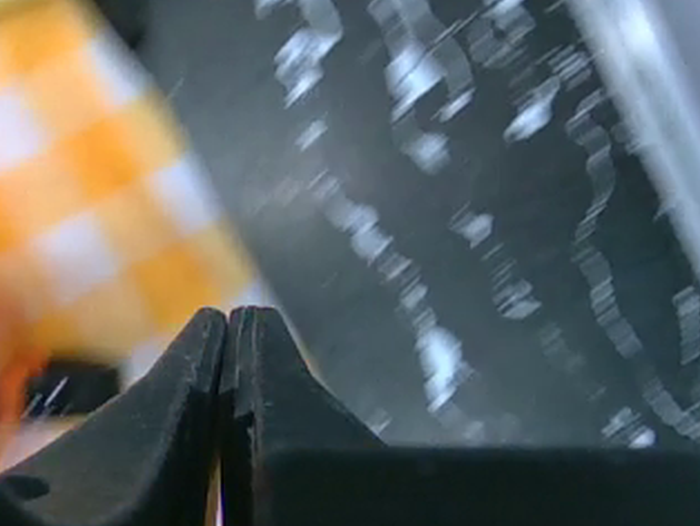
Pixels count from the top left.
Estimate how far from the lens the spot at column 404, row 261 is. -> 33.5 centimetres
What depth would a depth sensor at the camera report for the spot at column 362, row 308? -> 33.2 centimetres
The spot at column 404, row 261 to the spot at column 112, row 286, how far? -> 10.9 centimetres
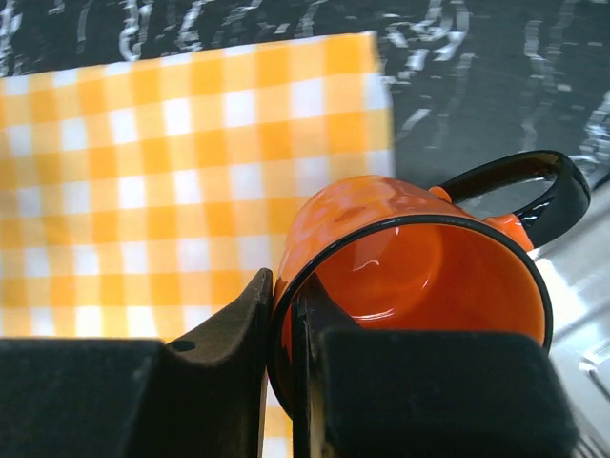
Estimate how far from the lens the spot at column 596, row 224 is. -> 23.3 centimetres
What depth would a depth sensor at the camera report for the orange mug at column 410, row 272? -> 18.6 centimetres
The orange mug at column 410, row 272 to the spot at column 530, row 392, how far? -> 15.7 centimetres
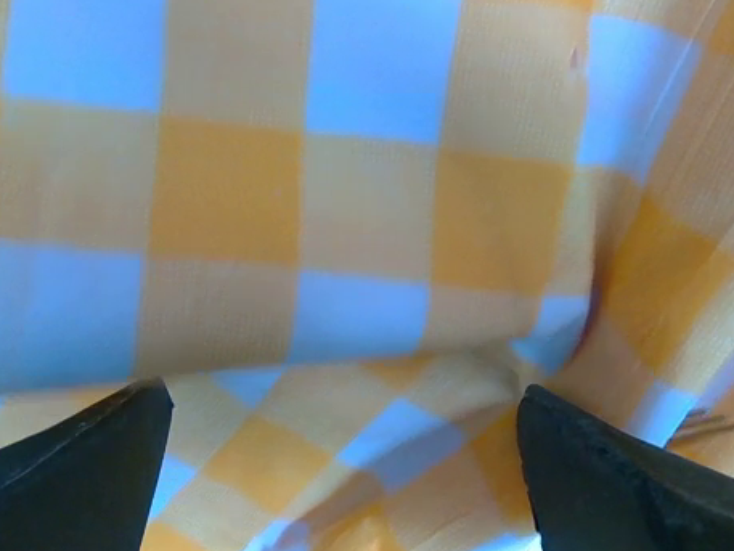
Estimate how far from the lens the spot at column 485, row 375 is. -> 13.8 centimetres
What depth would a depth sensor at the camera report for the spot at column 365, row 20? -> 11.5 centimetres
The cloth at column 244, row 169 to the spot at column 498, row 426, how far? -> 7.9 centimetres
